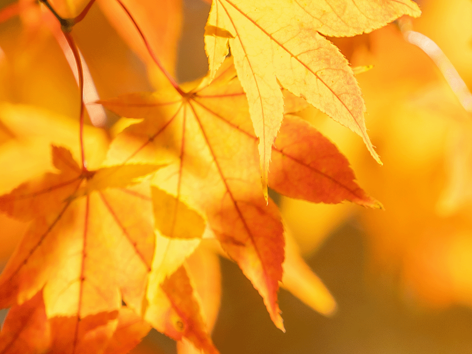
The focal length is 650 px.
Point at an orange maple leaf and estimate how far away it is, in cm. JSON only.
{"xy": [231, 169], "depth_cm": 14.0}
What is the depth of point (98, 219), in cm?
14.8
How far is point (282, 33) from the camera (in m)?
0.12
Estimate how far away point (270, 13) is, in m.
0.12
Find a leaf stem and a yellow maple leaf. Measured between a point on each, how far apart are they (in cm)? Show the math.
Leaf stem: pixel (80, 95), depth ~ 14.5 cm
Yellow maple leaf: pixel (282, 2), depth ~ 12.0 cm
Gap across the image ~ 4.3 cm
Depth gap = 14.5 - 12.0 = 2.5 cm
Distance = sqrt(gap across the image**2 + depth gap**2) = sqrt(4.3**2 + 2.5**2) = 5.0 cm
